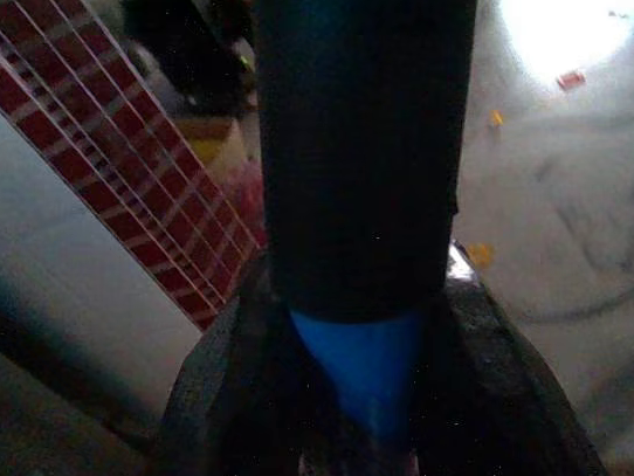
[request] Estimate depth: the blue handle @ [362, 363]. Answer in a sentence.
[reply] From the lens, the blue handle @ [362, 363] is about 6.4 cm away.
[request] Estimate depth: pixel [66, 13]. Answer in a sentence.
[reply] From the lens, pixel [66, 13] is about 54.2 cm away.
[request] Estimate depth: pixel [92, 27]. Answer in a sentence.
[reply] From the lens, pixel [92, 27] is about 57.5 cm away.
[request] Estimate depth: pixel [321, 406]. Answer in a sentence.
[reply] From the lens, pixel [321, 406] is about 6.9 cm away.
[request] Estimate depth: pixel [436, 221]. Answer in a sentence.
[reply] From the lens, pixel [436, 221] is about 6.0 cm away.
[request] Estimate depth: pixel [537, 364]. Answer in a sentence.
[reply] From the lens, pixel [537, 364] is about 6.1 cm away.
